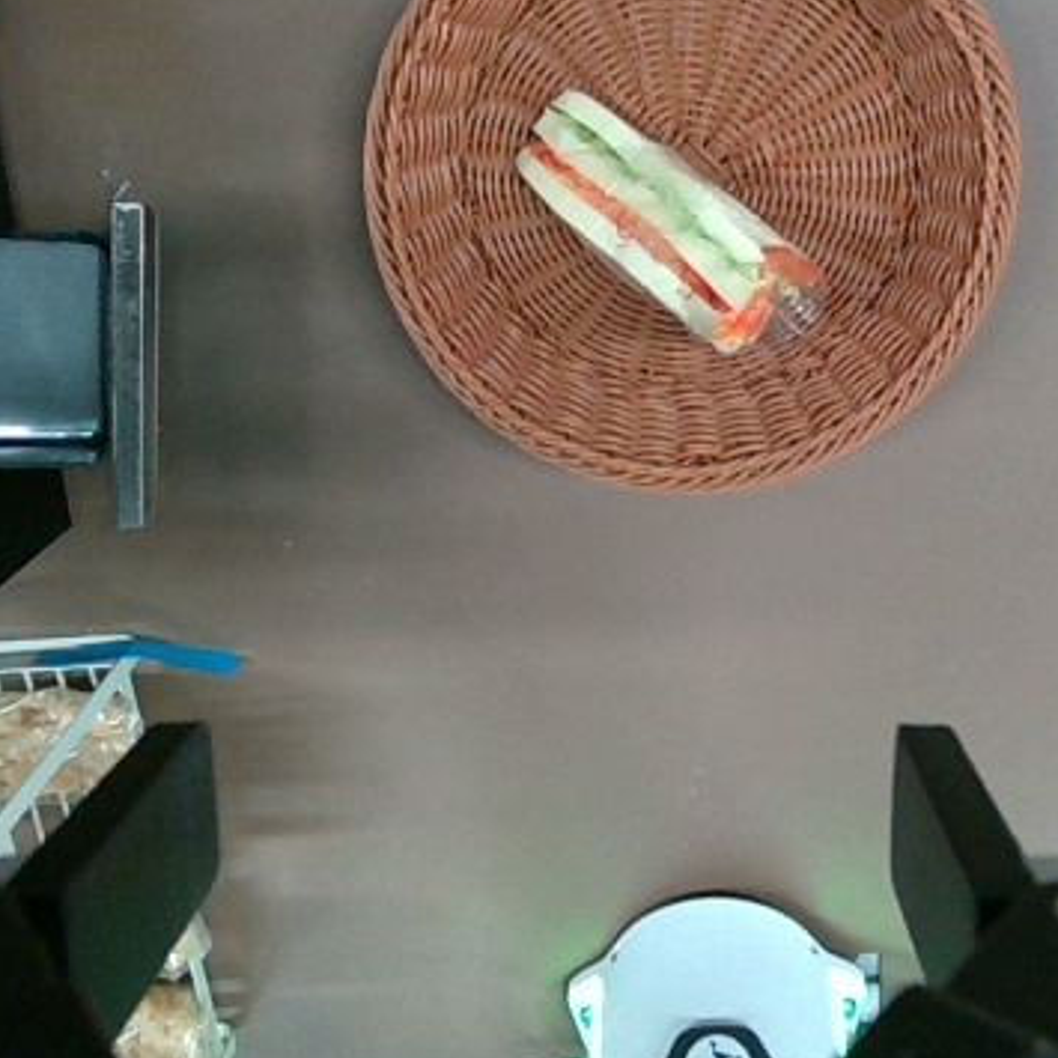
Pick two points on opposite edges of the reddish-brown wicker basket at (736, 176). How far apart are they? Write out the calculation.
Physical size ≈ 29.0 cm
Edges: (375, 86), (1006, 244)
Size in the image = √((1006 − 375)² + (244 − 86)²) = 650 px
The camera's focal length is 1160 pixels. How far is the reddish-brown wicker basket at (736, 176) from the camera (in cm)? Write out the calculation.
Depth = focal length × physical size / size in the image = 1160 × 29.0 / 650 = 51.8 cm
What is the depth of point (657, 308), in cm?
57.7
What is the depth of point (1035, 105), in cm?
55.8
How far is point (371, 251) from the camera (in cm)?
59.1
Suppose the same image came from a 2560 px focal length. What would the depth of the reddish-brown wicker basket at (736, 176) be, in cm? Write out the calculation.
Depth = focal length × physical size / size in the image = 2560 × 29.0 / 650 = 114.2 cm
